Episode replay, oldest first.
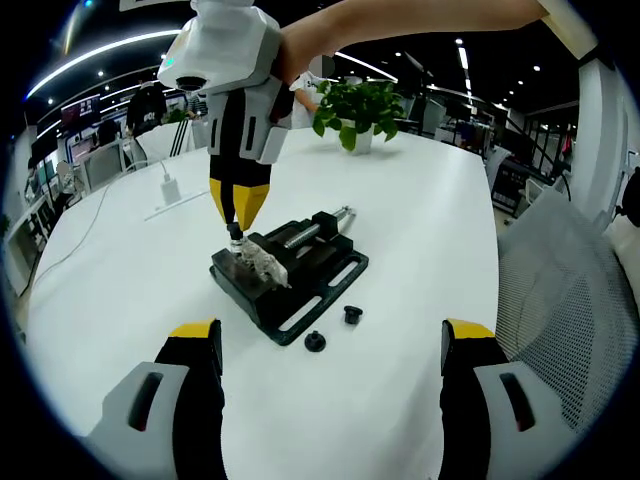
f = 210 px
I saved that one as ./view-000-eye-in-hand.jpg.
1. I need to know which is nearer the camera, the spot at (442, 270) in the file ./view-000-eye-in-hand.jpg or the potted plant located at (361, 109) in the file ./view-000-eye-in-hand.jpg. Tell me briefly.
The spot at (442, 270) in the file ./view-000-eye-in-hand.jpg sits closer.
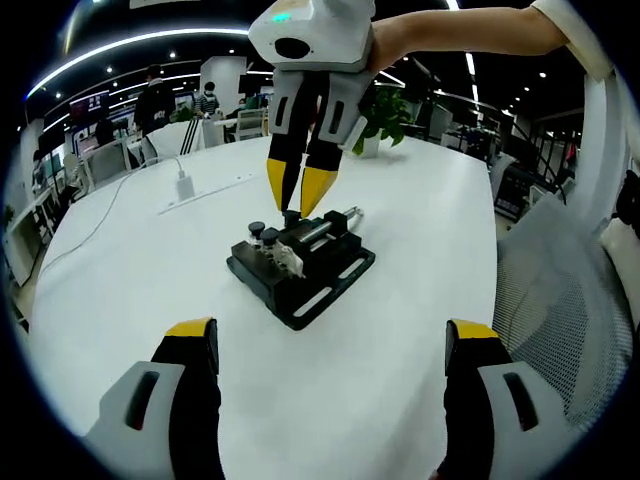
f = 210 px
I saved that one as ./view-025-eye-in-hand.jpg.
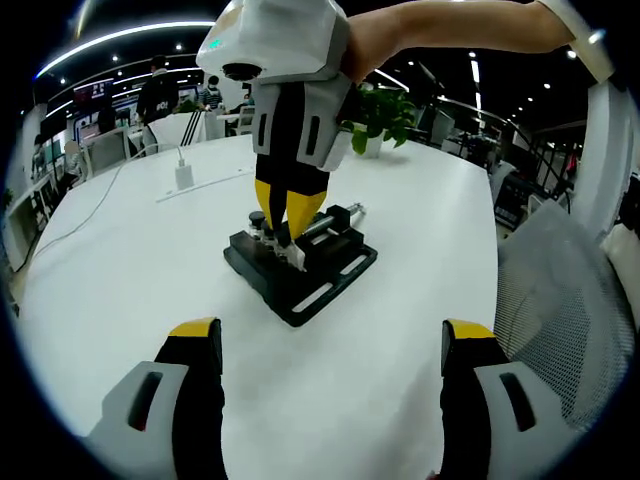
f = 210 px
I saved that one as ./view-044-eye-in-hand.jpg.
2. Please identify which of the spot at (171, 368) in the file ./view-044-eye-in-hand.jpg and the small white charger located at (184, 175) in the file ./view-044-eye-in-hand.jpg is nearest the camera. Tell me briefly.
The spot at (171, 368) in the file ./view-044-eye-in-hand.jpg is in front.
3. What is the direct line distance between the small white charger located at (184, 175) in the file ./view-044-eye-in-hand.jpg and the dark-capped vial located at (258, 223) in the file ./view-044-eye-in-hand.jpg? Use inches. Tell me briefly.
~12.4 in
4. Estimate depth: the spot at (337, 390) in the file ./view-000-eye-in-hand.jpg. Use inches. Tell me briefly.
5.3 in or so.
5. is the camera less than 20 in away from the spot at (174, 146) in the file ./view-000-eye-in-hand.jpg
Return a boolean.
false
